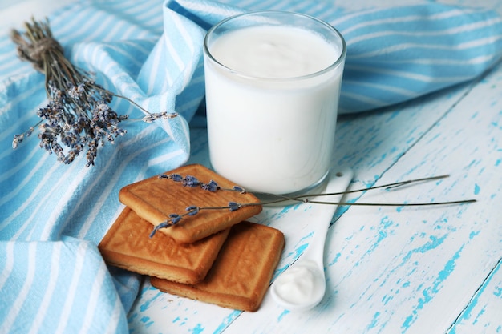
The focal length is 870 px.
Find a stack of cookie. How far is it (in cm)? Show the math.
Location: (195, 239)
Edge pixels: (123, 212), (273, 270)
Apparent span = √((273 - 123)² + (270 - 212)²) = 161 px
Physical span ≈ 8.7 cm
Depth = focal length × physical span / apparent span = 870 × 8.7 / 161 = 47.0 cm
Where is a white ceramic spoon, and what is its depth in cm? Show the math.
Location: (312, 259)
Edge pixels: (291, 309), (341, 170)
Apparent span = √((341 - 291)² + (309 - 170)²) = 148 px
Physical span ≈ 7.9 cm
Depth = focal length × physical span / apparent span = 870 × 7.9 / 148 = 46.4 cm
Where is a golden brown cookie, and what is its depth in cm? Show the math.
Location: (181, 198)
Edge pixels: (119, 196), (260, 211)
Apparent span = √((260 - 119)² + (211 - 196)²) = 142 px
Physical span ≈ 7.8 cm
Depth = focal length × physical span / apparent span = 870 × 7.8 / 142 = 47.8 cm
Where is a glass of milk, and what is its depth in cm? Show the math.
Location: (273, 99)
Edge pixels: (271, 192), (273, 11)
Apparent span = √((273 - 271)² + (192 - 11)²) = 181 px
Physical span ≈ 10.3 cm
Depth = focal length × physical span / apparent span = 870 × 10.3 / 181 = 49.5 cm
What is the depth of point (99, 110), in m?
0.50
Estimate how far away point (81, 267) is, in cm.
45.4
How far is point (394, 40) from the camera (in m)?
0.59
